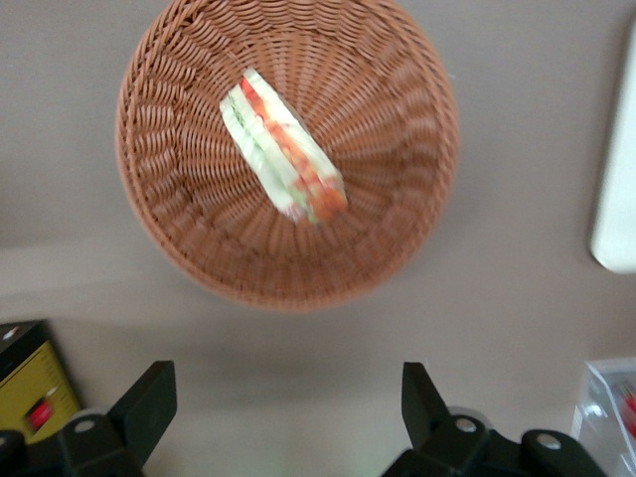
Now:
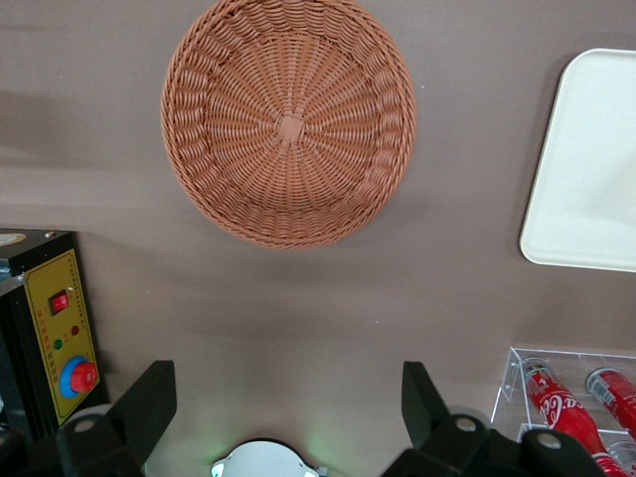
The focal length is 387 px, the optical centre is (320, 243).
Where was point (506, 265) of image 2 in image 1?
[575, 276]
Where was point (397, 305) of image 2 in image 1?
[448, 341]
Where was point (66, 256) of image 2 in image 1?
[38, 355]
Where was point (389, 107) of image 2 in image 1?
[415, 111]
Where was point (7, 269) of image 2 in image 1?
out of view
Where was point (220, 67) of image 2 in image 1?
[186, 92]
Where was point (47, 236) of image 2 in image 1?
[9, 336]
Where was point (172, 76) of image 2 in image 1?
[125, 117]
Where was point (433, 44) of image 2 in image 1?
[460, 17]
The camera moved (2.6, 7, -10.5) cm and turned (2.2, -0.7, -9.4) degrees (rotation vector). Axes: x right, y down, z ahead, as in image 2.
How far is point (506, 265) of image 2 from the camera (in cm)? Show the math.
Same point in image 1: (575, 276)
Lens distortion: small
With the camera's turn undone = (575, 276) rotated by (-2.2, 0.7, 9.4) degrees = (573, 334)
Parallax in y = 334 - 265 = 69 px
Pixels from centre = 334 - 243 = 91 px
Depth = (focal length * move down - pixels from centre * move ahead) / parallax = (387 * 7 - 91 * (-10.5)) / 69 = (2709 - (-955.5)) / 69 = 3664.5 / 69 = 53.1 cm
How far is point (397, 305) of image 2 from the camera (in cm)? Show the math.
Same point in image 1: (448, 341)
Lens distortion: small
With the camera's turn undone = (448, 341) rotated by (-2.2, 0.7, 9.4) degrees = (436, 378)
Parallax in y = 378 - 305 = 73 px
Pixels from centre = 378 - 243 = 135 px
Depth = (focal length * move down - pixels from centre * move ahead) / parallax = (387 * 7 - 135 * (-10.5)) / 73 = (2709 - (-1417.5)) / 73 = 4126.5 / 73 = 56.5 cm
